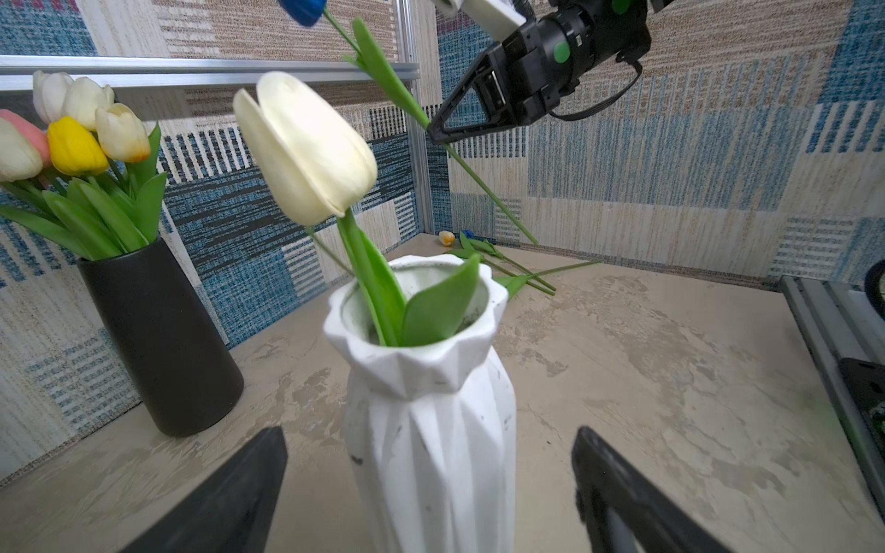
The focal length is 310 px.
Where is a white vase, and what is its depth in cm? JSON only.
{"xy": [431, 400], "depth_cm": 10.9}
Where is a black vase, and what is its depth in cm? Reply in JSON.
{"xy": [185, 375], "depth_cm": 35.4}
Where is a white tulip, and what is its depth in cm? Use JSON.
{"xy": [315, 158], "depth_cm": 8.9}
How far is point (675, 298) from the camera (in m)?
0.496
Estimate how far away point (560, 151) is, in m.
0.642
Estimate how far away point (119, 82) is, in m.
0.359
